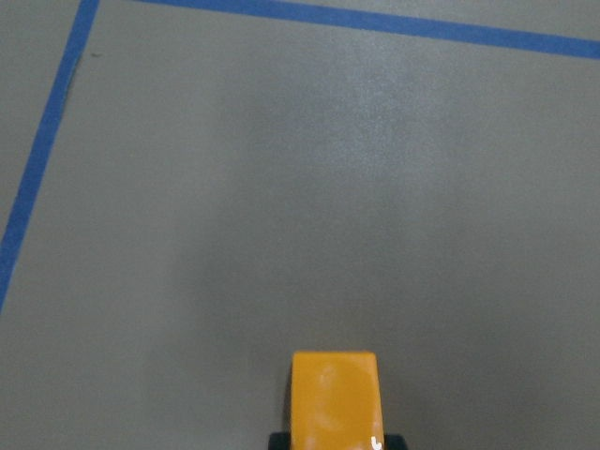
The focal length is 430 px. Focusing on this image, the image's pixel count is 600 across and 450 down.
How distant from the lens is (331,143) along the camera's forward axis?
0.200 metres

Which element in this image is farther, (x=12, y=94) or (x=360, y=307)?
(x=12, y=94)

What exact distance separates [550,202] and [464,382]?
0.286 ft

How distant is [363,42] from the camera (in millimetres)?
211

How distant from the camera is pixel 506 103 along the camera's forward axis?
201mm

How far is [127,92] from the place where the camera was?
209 millimetres

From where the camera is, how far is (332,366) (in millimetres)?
162

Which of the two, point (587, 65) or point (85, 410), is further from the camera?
point (587, 65)

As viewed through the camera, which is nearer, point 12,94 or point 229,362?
point 229,362

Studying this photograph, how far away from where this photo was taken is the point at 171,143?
0.202m

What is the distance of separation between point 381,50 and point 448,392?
15.7cm

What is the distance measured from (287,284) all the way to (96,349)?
0.085 metres

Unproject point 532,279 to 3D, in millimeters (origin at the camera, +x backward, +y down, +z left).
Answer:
(-184, 24, -98)

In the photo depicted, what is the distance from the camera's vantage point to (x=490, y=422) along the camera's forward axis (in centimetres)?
17.2

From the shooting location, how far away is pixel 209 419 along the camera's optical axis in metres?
0.176

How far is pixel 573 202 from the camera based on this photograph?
19.0 cm

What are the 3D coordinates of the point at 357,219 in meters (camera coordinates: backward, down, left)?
(-0.192, -0.002, -0.025)

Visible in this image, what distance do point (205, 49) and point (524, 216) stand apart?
0.168 m

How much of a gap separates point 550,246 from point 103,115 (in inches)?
8.34

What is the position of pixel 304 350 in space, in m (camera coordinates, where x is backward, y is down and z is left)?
(-0.180, 0.053, -0.001)
